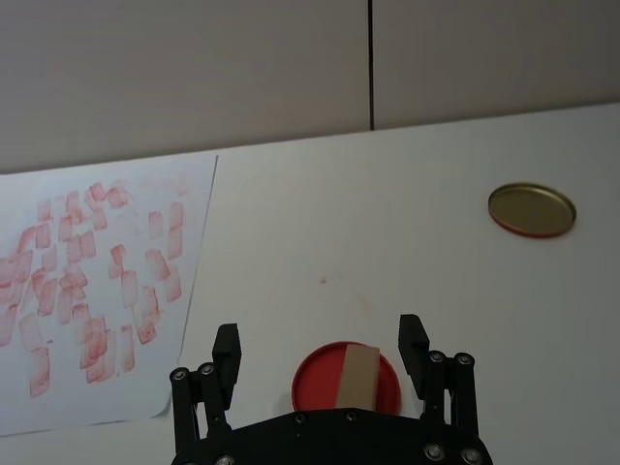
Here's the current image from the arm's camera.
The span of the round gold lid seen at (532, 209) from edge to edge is 0.068 meters.
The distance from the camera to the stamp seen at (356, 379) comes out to 0.212 meters.
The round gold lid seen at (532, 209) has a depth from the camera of 0.321 meters.
